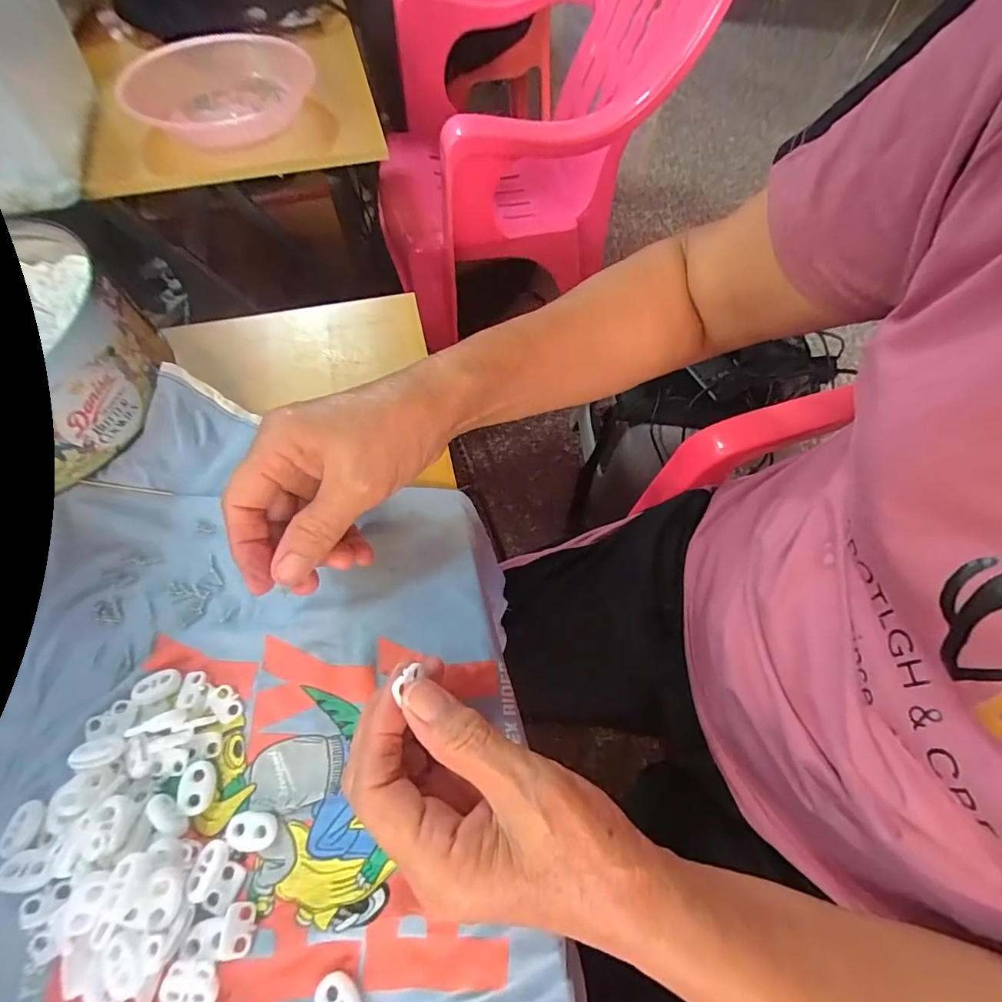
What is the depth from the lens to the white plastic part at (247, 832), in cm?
22.4
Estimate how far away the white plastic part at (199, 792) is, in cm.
23.1
